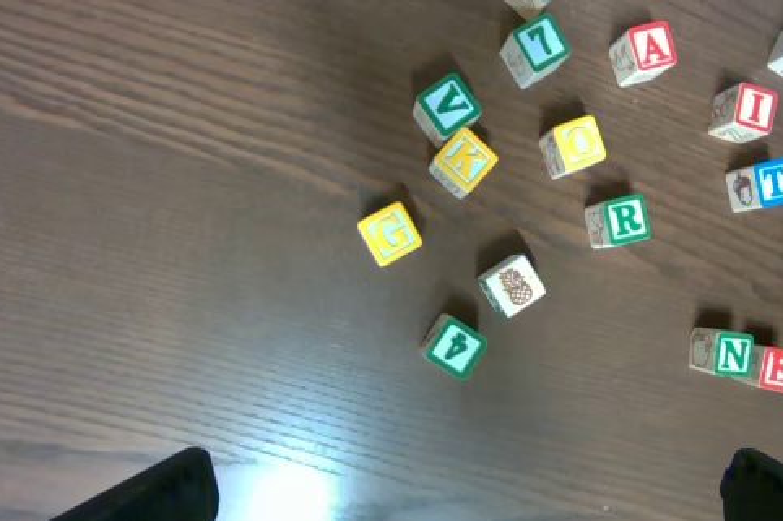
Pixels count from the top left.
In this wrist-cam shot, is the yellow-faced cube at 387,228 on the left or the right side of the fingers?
left
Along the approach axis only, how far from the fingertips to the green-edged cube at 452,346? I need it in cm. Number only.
20.9
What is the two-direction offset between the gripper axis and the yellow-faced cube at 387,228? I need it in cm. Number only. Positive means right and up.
(-4.6, -3.2)
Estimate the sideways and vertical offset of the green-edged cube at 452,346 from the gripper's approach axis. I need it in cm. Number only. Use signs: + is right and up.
(-0.8, -10.1)
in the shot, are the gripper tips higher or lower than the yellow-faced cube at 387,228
lower
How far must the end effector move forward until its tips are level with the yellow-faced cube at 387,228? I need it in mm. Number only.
231
